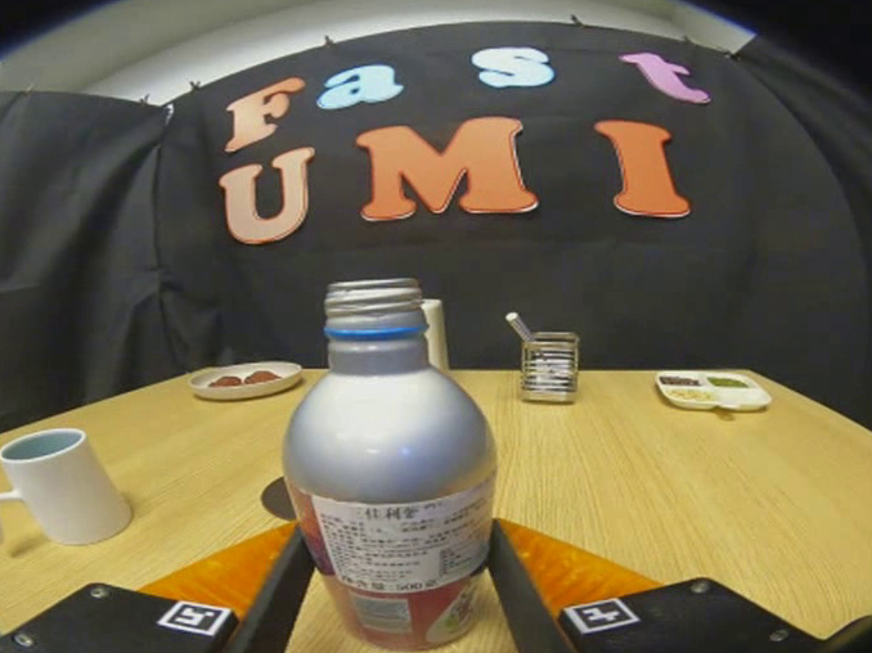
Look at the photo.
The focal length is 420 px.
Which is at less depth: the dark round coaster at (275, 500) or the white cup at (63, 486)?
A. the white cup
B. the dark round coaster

A. the white cup

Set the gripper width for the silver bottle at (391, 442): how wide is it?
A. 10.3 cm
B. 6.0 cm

B. 6.0 cm

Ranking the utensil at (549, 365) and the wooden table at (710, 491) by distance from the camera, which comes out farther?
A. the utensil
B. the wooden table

A. the utensil

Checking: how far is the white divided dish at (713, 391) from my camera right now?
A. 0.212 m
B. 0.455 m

B. 0.455 m

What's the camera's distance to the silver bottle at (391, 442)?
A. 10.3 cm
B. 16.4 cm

A. 10.3 cm

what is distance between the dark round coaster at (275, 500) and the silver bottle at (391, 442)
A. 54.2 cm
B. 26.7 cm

B. 26.7 cm

